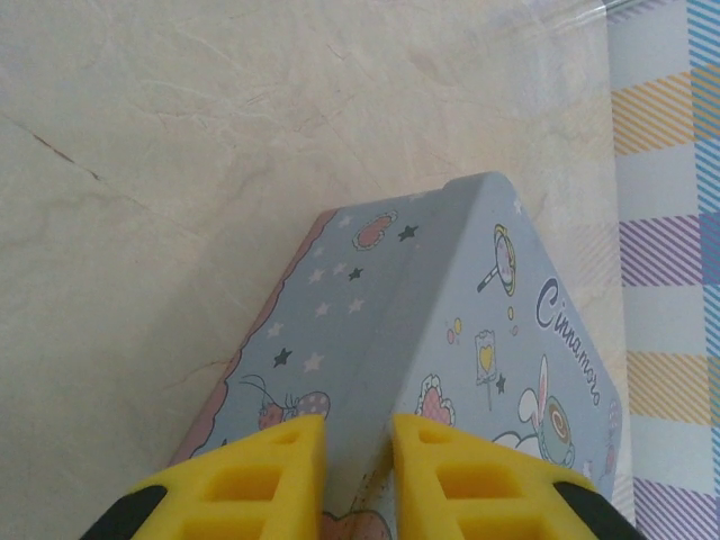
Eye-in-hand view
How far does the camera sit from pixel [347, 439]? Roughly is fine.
4 in.

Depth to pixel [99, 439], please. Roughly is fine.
5 in.

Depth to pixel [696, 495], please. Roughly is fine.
22 in.

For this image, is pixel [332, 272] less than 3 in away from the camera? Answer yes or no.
No.

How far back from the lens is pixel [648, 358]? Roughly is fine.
23 in.

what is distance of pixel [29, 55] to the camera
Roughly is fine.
4 in.

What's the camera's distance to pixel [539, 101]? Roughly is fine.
14 in.

